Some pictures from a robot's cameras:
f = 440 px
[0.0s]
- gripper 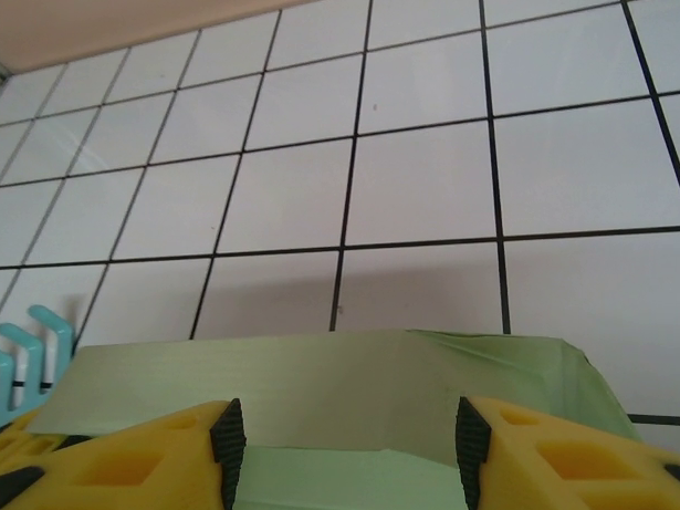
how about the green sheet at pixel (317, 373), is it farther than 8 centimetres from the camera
yes
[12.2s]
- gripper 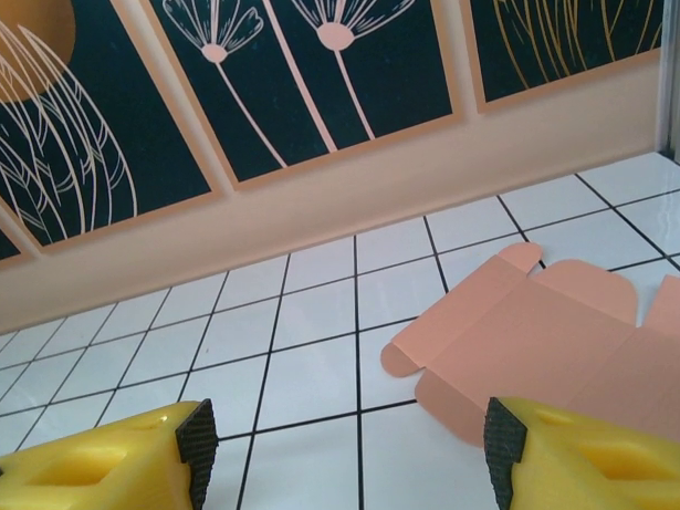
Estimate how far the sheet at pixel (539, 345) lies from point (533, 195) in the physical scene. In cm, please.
approx. 25.9 centimetres
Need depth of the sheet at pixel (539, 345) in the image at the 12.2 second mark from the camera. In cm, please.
approx. 36.1 centimetres
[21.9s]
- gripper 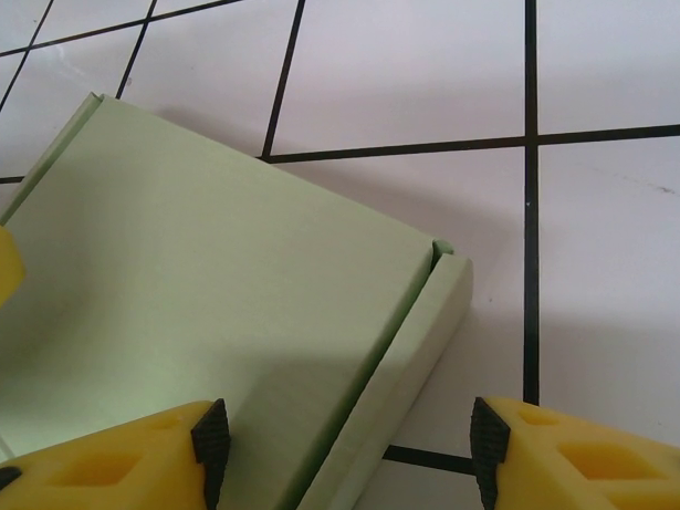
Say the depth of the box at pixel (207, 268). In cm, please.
approx. 11.6 centimetres
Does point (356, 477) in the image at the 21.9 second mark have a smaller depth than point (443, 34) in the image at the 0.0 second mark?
yes
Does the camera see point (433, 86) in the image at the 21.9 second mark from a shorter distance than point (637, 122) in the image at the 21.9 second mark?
no
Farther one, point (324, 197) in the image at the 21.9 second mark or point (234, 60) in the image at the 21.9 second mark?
point (234, 60) in the image at the 21.9 second mark
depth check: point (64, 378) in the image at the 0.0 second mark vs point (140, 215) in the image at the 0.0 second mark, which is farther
point (140, 215) in the image at the 0.0 second mark
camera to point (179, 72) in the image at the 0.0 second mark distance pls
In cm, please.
approx. 46.3 centimetres
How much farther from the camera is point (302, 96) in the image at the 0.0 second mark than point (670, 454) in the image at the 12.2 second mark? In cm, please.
31.9 centimetres
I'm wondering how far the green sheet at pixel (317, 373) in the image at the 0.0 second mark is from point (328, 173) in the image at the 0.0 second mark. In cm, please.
approx. 21.9 centimetres
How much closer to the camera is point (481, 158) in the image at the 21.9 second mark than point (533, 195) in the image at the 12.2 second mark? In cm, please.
40.9 centimetres
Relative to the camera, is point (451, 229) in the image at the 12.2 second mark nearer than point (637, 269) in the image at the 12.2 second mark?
no
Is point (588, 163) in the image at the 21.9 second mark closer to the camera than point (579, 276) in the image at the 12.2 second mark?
yes
